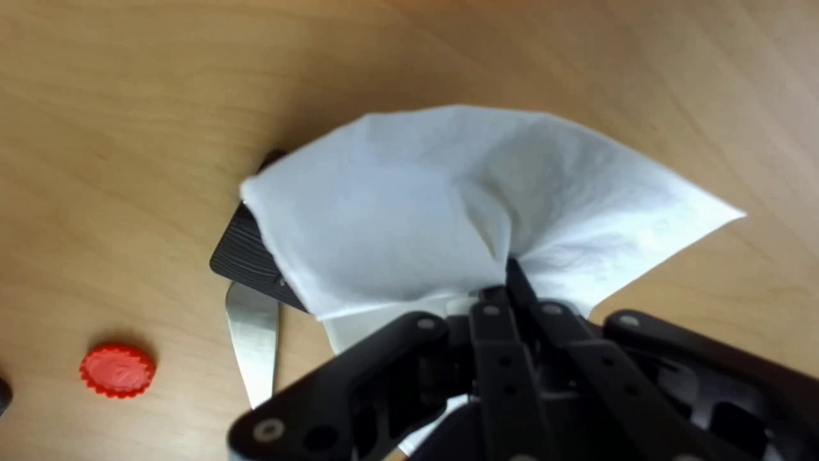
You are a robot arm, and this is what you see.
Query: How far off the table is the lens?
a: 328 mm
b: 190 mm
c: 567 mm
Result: b
